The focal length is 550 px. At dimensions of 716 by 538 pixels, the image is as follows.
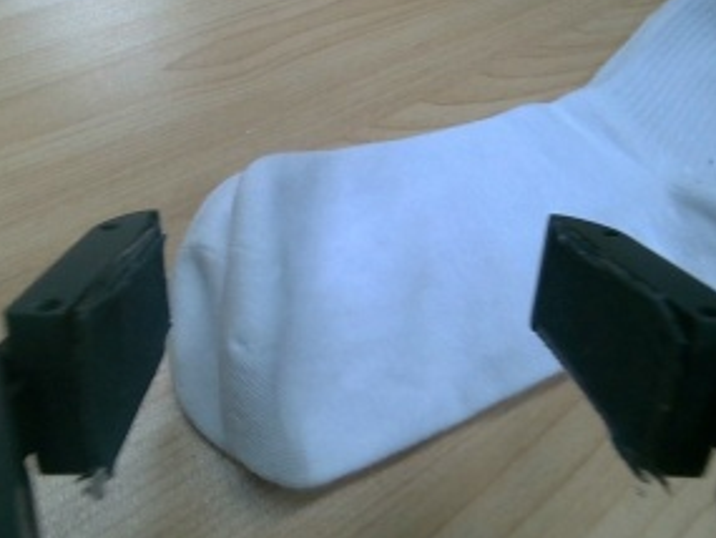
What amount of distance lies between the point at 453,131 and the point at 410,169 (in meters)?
0.022

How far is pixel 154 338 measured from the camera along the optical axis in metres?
0.092

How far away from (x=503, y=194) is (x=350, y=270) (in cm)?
5.6

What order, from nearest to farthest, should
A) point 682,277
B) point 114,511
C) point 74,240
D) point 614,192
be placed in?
1. point 682,277
2. point 114,511
3. point 74,240
4. point 614,192

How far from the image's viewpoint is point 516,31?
0.726ft

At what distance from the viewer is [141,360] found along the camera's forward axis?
8.7 cm

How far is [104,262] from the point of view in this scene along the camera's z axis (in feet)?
0.261

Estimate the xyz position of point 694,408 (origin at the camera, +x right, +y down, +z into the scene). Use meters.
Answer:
(0.043, 0.018, 0.074)

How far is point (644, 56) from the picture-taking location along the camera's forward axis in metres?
0.211

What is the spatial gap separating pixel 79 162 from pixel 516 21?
0.577 feet

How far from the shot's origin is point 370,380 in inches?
5.32

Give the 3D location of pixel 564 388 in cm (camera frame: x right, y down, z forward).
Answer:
(5.6, 3.2, 15.3)

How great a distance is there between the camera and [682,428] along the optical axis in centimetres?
7.4

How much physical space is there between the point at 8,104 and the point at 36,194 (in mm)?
37

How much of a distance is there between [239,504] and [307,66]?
0.468 ft

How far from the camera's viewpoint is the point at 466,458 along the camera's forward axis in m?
0.139

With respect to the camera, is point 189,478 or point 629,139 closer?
point 189,478

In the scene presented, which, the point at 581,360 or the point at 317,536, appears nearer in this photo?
the point at 581,360

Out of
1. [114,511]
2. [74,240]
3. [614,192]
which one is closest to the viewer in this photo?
[114,511]

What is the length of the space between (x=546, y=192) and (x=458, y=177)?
27 millimetres

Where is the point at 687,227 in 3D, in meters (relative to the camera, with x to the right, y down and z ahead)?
(0.097, -0.012, 0.169)

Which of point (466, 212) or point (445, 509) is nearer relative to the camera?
point (445, 509)

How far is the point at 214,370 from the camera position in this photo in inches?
5.33
